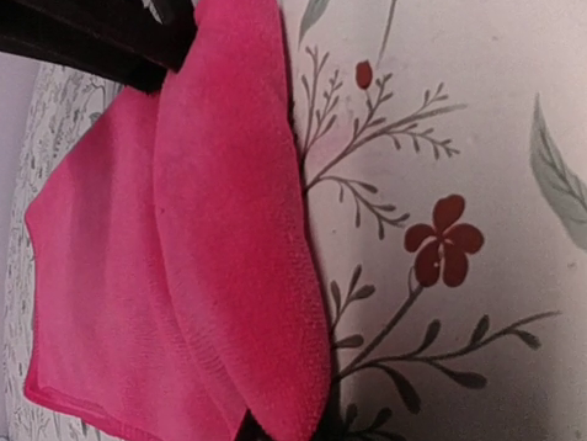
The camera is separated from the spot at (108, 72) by 5.3 inches.
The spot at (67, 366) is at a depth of 8.0 inches.
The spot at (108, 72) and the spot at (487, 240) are 5.2 inches apart.
